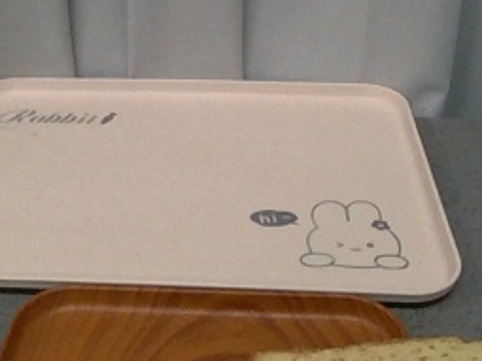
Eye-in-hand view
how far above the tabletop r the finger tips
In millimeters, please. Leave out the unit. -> 251
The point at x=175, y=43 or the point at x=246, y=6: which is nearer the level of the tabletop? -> point at x=175, y=43
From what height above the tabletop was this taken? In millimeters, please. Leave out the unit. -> 323
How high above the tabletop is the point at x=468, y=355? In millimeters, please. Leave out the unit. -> 39
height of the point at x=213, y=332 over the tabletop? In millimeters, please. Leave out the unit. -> 0
